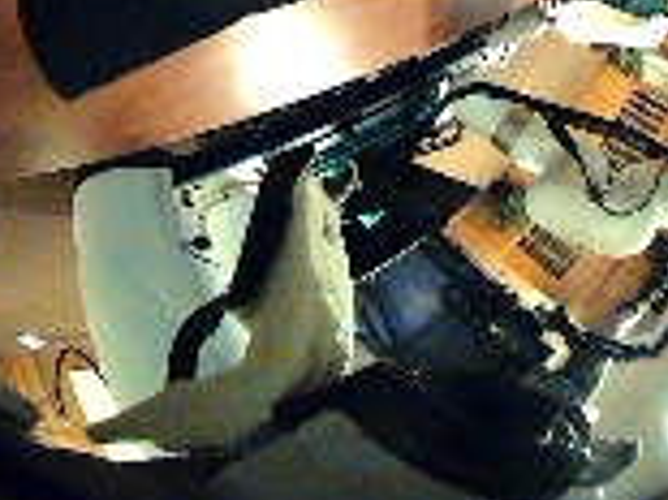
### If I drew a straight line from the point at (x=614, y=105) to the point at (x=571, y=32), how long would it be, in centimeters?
about 518.8 centimeters

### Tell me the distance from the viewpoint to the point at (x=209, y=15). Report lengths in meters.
about 0.179 meters

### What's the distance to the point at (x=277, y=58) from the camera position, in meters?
about 0.256 meters

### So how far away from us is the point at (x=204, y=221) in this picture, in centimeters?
about 48.2 centimeters

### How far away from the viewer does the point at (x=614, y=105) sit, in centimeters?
about 430.1 centimeters

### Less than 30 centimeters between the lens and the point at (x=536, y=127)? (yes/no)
no

